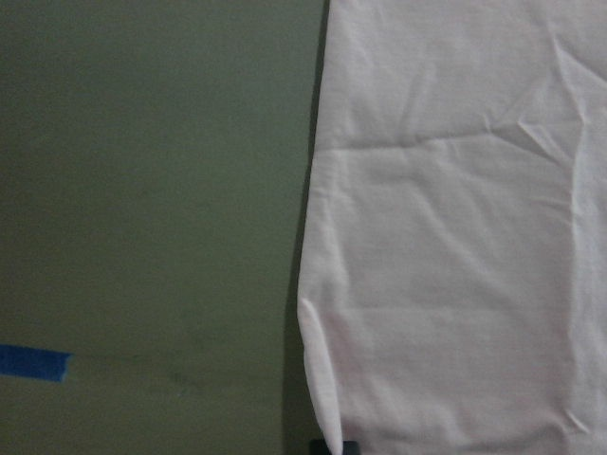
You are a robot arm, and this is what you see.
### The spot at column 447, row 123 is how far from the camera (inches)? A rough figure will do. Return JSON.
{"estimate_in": 7}

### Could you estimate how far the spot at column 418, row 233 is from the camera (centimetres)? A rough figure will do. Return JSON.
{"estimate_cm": 17}

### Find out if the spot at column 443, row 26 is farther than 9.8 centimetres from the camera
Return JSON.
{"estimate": true}

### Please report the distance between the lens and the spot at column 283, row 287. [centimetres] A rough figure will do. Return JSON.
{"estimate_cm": 16}

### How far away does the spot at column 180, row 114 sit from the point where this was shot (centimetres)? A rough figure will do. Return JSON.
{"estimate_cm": 16}

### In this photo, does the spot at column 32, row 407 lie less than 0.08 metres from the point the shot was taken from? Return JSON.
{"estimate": false}

